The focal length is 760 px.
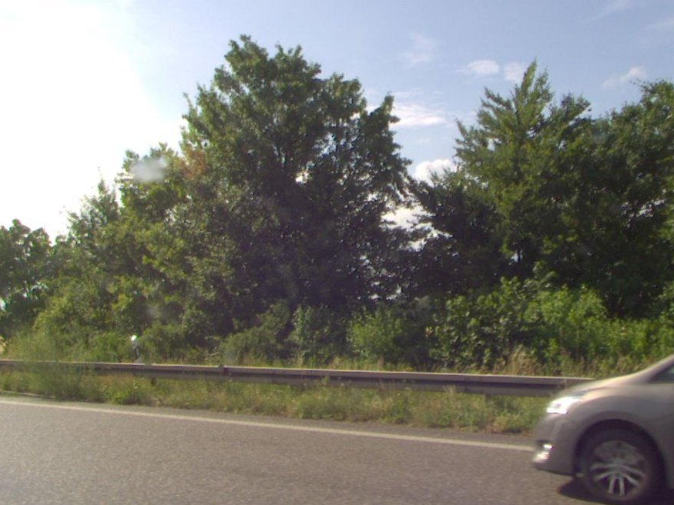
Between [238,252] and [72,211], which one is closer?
[238,252]

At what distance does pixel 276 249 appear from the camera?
21.0 meters

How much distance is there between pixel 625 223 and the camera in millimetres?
20493

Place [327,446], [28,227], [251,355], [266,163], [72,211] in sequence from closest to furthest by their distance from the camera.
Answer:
1. [327,446]
2. [251,355]
3. [266,163]
4. [72,211]
5. [28,227]

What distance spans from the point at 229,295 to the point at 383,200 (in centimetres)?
514

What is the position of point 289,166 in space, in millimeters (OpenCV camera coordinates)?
(-1257, -2155, 20121)

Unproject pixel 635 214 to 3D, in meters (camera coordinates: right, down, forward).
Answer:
(7.76, -0.94, 19.95)

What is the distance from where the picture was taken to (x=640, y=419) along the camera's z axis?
6.06 m

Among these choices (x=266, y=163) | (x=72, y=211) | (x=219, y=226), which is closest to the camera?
(x=266, y=163)

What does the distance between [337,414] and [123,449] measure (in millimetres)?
4509

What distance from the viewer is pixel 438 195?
18.8 m

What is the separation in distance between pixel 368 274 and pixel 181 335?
518cm

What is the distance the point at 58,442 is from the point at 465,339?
8.08 metres

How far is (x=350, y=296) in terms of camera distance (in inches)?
785

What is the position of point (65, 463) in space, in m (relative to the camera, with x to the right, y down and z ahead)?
(-3.02, 2.25, 8.22)

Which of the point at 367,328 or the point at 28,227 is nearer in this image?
the point at 367,328

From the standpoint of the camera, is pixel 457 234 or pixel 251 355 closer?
pixel 251 355

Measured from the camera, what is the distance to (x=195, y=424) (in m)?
11.8

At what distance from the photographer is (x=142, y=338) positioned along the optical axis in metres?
20.3

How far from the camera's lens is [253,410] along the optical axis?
13546mm

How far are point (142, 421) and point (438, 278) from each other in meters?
8.67

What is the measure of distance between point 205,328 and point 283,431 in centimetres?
998

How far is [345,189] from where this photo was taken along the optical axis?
18.6 m
